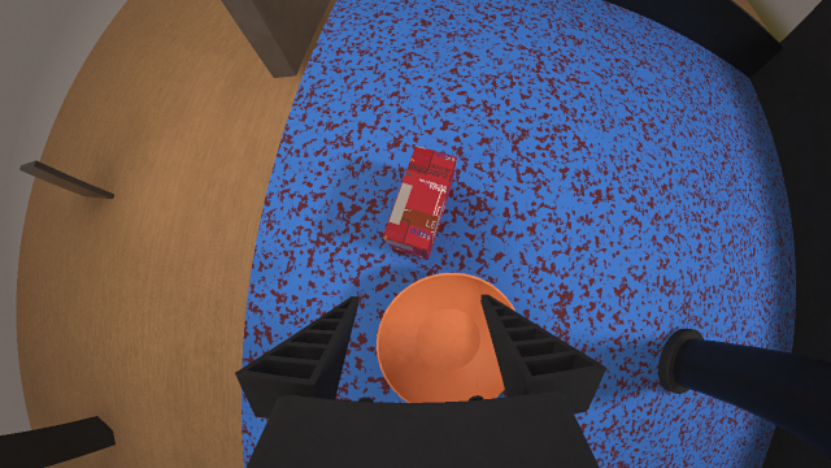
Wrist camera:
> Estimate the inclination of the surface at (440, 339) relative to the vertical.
90 degrees
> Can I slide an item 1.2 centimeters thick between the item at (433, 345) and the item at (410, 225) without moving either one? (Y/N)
Y
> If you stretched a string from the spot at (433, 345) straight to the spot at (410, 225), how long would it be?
13.1 centimeters
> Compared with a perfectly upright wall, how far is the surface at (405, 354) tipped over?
50 degrees
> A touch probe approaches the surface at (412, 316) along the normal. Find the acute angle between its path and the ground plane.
50 degrees
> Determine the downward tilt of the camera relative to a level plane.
78 degrees
